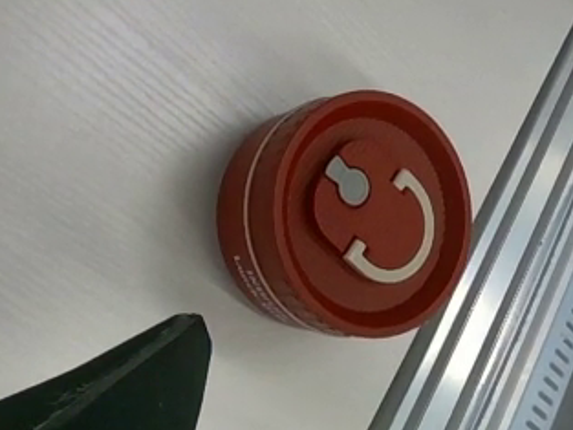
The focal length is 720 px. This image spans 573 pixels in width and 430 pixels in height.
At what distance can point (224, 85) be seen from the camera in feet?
1.191

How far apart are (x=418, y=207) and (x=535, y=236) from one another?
169mm

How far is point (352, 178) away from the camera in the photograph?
0.323 metres

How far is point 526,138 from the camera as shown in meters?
0.475

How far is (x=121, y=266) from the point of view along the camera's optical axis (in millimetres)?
333

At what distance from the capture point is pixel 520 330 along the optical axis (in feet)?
1.504

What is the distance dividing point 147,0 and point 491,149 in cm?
23.3

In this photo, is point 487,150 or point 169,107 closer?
point 169,107

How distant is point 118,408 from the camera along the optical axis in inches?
4.36

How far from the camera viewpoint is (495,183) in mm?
457

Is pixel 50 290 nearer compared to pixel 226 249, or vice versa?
pixel 50 290

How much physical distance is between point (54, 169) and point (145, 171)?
0.039 metres

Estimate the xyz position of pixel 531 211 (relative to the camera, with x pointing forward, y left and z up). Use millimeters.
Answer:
(472, -168, 3)

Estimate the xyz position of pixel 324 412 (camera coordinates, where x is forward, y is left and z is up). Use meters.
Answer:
(0.381, -0.021, -0.106)

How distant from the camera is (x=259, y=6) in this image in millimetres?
375

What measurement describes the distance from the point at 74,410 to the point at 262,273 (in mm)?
223

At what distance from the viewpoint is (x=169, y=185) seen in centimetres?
34.6

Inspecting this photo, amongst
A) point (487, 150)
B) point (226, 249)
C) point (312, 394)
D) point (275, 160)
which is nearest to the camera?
point (275, 160)

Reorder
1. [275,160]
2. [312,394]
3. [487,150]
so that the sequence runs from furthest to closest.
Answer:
[487,150], [312,394], [275,160]

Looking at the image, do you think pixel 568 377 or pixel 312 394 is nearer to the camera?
pixel 312 394

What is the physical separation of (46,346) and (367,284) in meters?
0.139

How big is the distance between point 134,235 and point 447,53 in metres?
0.226

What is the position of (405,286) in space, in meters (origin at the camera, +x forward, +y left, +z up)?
(0.341, -0.058, -0.034)
